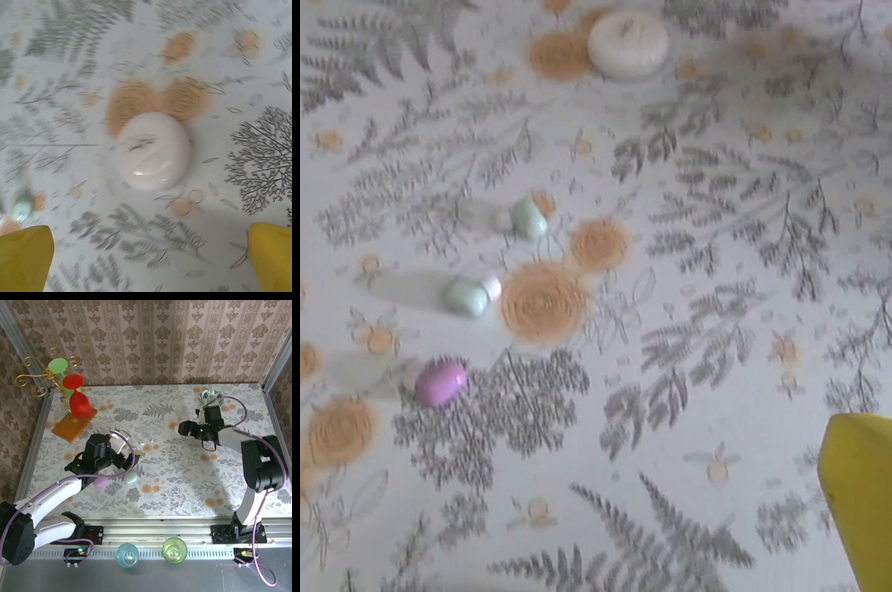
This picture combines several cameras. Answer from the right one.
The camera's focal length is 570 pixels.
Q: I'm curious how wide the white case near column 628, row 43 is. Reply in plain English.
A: 48 mm wide.
